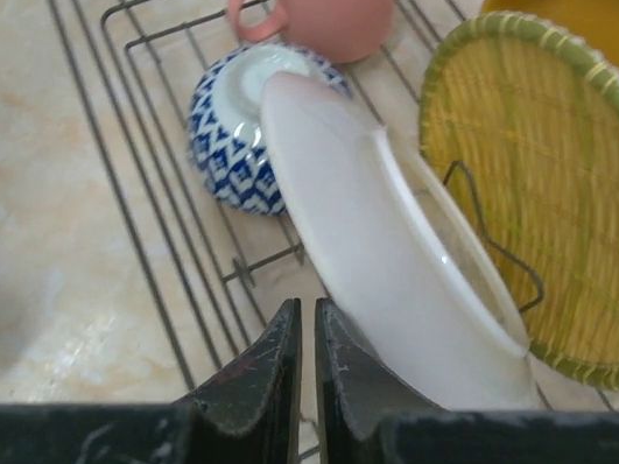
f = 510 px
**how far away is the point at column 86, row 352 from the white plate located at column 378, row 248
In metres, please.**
It comes to 0.234m.

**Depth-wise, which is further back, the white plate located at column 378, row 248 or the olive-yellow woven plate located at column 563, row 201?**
The olive-yellow woven plate, I'd say.

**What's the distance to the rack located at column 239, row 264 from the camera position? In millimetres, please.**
Somewhere near 329mm.

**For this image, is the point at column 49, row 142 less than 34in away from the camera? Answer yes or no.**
yes

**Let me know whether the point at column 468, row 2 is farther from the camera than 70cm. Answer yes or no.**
no

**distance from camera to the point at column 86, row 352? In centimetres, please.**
Depth: 31.0cm.

